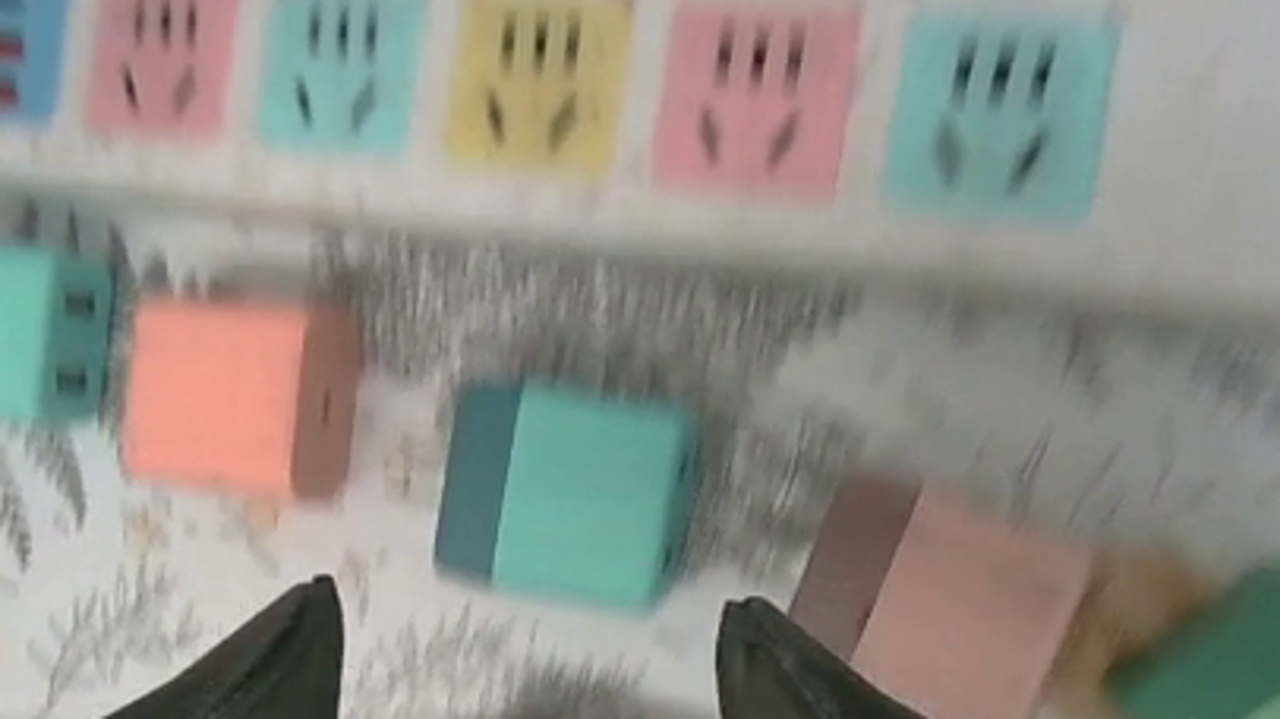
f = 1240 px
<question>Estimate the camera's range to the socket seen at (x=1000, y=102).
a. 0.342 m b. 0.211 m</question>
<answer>b</answer>
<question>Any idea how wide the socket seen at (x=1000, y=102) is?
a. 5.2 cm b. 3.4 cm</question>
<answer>b</answer>
